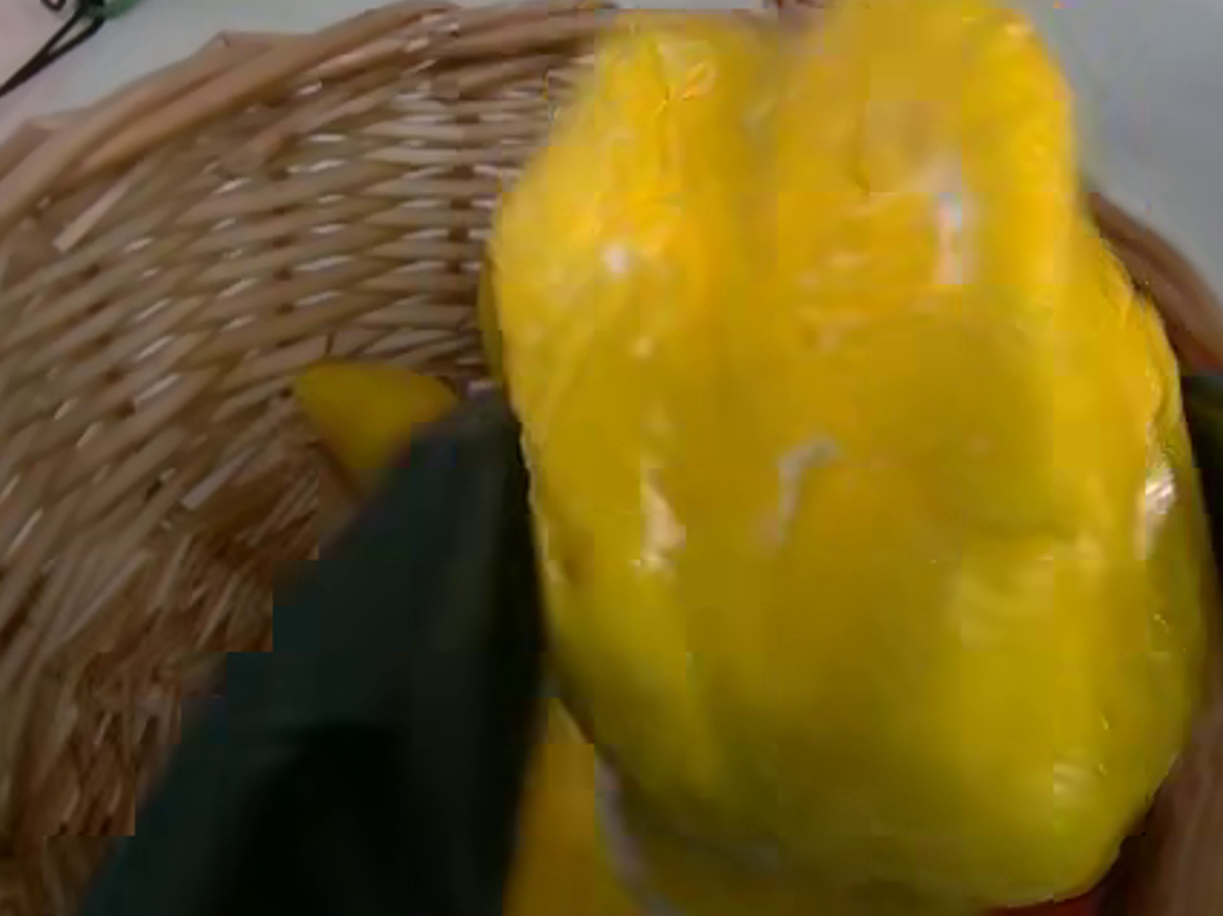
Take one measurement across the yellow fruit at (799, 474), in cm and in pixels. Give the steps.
Real size ≈ 4.8 cm
Edges: (534, 523), (1177, 405)
Size in the image = √((1177 − 534)² + (523 − 405)²) = 654 px
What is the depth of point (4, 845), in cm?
16.4
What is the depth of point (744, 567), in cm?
7.2
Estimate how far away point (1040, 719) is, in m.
0.070
